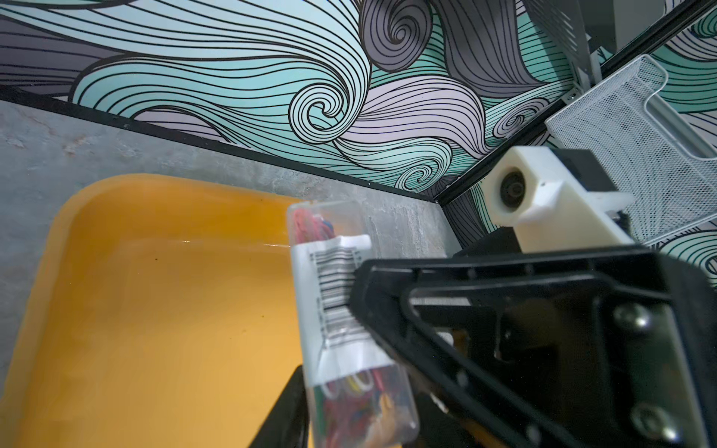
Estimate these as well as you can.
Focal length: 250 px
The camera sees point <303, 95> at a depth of 0.374 meters.
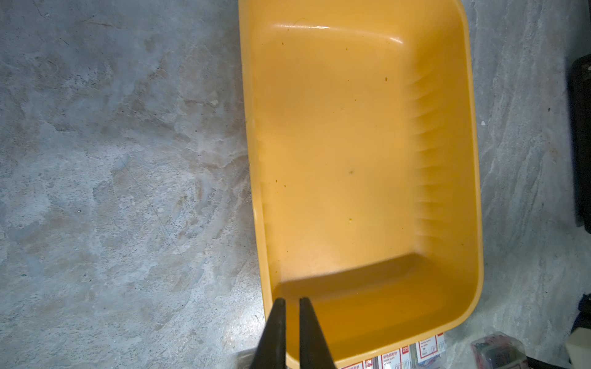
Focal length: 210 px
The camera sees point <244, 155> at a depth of 0.236 meters.
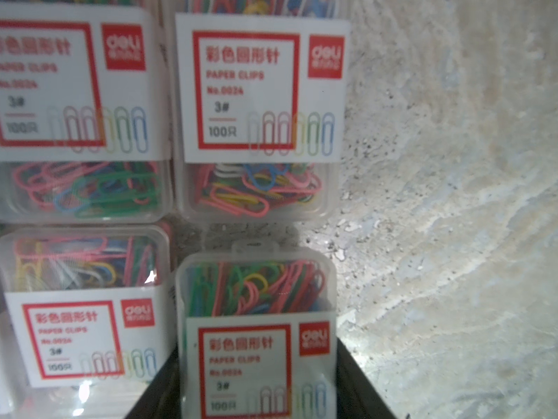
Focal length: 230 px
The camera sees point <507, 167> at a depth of 0.120 meters.
